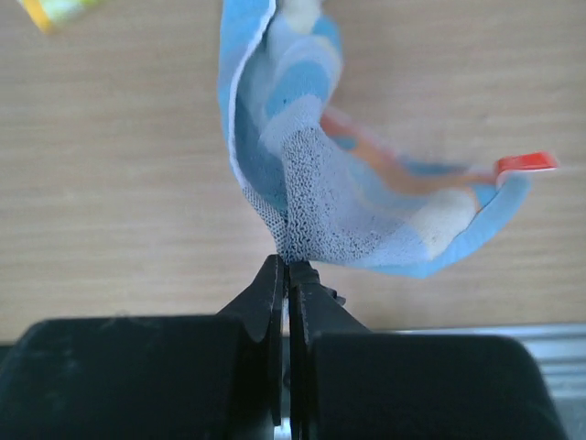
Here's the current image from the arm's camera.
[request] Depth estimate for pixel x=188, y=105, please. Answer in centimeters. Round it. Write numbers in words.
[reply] Thirty-six centimetres
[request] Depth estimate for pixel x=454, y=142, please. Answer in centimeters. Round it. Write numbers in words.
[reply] Thirty-five centimetres
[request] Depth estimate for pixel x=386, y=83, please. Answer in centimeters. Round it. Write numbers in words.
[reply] Thirty-four centimetres
